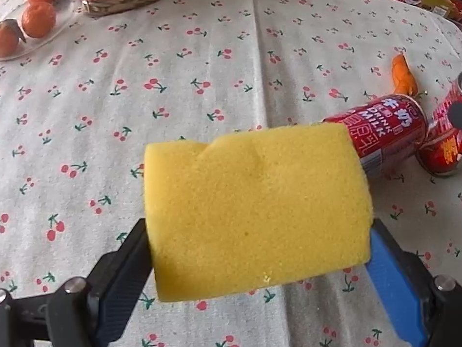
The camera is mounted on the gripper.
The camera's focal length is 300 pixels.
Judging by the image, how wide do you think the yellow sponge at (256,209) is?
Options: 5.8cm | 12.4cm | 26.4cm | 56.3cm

5.8cm

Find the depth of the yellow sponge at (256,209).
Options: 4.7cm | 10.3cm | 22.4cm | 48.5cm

10.3cm

